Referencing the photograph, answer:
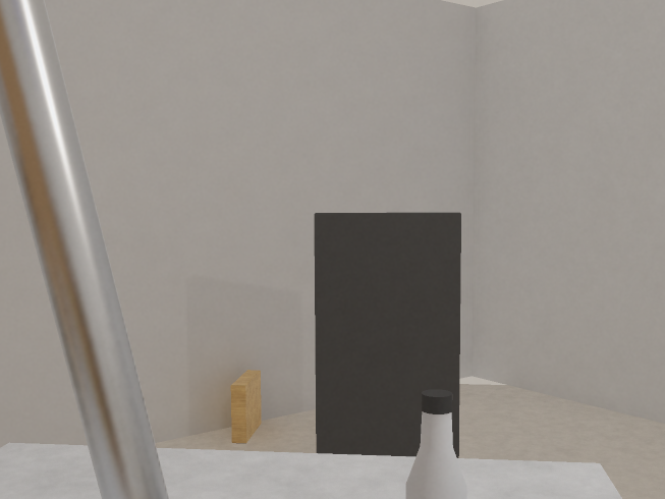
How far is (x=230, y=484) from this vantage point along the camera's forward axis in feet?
3.658

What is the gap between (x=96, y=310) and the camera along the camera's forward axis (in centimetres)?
56.6

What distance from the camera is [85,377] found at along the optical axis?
0.569 m

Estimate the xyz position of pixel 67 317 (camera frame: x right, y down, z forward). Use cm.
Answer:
(-19.6, 5.0, 56.4)

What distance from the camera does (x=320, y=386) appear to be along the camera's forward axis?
2.719 m

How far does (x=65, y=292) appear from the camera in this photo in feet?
1.841

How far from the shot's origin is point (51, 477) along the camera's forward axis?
1.150 meters

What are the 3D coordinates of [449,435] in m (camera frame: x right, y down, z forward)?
(0.113, 0.180, 0.727)

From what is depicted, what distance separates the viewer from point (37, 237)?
56.2 cm

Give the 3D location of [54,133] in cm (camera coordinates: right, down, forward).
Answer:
(-20.1, -8.3, 55.3)

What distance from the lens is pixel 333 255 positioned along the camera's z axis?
8.793 ft

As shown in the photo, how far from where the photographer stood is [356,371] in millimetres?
2698
